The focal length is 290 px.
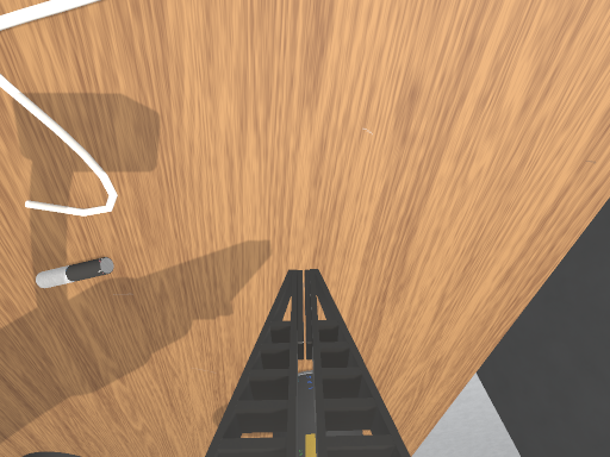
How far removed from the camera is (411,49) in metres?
0.12

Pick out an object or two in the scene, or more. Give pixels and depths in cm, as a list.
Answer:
- battery [75, 273]: 16.8 cm

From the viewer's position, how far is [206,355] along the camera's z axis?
0.23m

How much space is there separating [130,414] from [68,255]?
0.21 m

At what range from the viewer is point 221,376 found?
25.1 centimetres

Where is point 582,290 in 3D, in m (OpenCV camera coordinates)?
(0.440, 0.099, 0.454)

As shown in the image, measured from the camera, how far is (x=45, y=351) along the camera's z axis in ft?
0.74

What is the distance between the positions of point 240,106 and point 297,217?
0.06 meters

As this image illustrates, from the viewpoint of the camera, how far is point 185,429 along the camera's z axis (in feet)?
1.00

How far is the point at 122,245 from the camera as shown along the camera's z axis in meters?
0.17

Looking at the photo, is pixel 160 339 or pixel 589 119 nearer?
pixel 589 119

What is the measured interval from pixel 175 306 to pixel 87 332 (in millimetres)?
77

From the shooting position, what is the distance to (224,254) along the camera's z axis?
0.18m

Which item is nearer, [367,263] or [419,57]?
[419,57]

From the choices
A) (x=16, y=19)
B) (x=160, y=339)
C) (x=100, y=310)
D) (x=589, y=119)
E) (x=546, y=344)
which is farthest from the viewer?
(x=546, y=344)

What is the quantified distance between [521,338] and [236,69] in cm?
69.3

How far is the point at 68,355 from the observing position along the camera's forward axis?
22.9cm

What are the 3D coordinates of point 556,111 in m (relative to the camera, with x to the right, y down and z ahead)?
(0.118, -0.055, 0.133)
